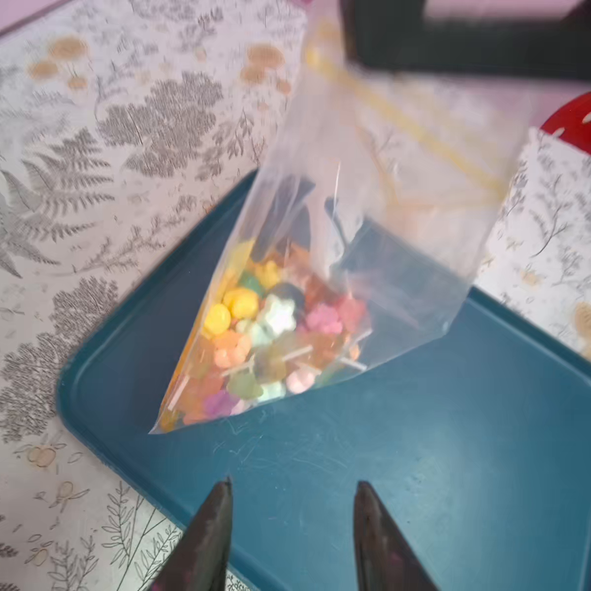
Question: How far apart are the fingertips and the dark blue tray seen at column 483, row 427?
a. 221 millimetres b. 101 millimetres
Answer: a

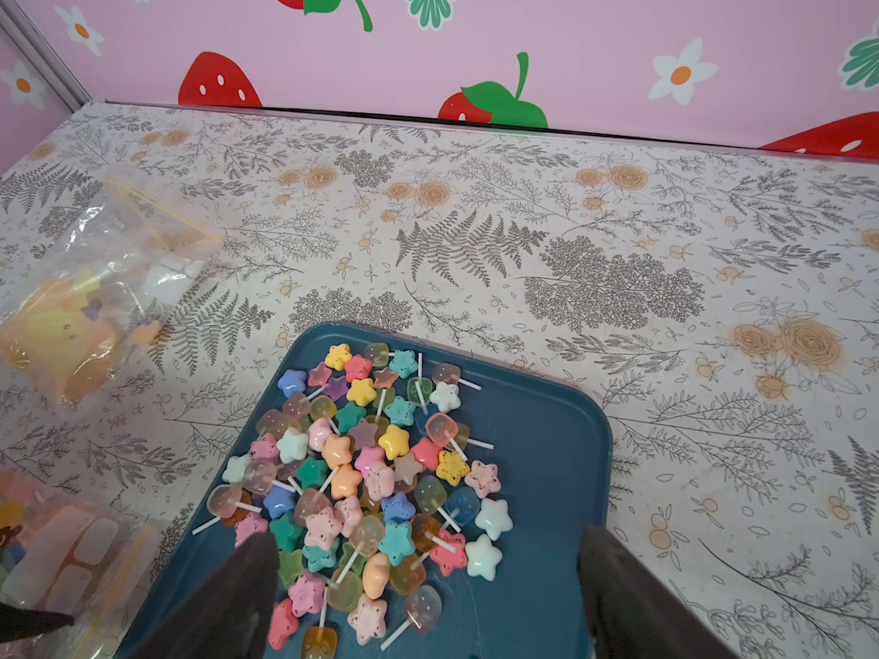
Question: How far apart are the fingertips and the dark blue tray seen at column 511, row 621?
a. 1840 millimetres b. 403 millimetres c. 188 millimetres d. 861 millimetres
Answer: c

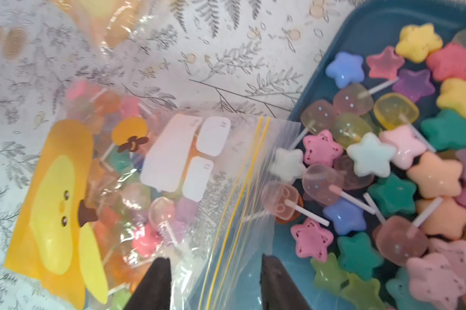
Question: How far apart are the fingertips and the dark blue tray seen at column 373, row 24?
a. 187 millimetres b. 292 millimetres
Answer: a

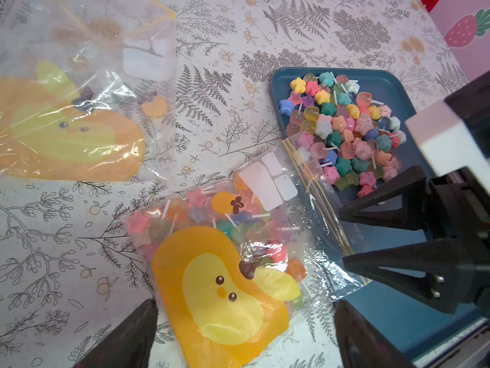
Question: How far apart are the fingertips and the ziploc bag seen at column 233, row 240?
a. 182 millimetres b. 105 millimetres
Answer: b

